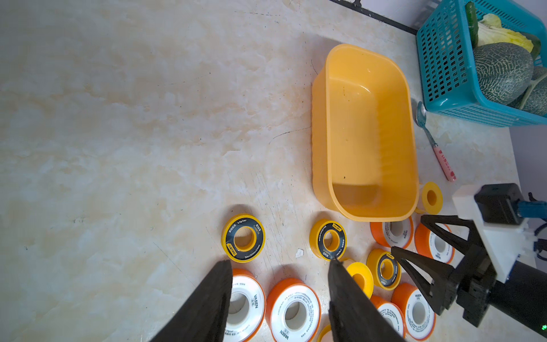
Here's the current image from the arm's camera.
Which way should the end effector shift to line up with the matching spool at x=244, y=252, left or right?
left

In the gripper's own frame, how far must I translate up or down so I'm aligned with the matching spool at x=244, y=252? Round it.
down 11 cm

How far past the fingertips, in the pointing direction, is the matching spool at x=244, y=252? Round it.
roughly 10 cm

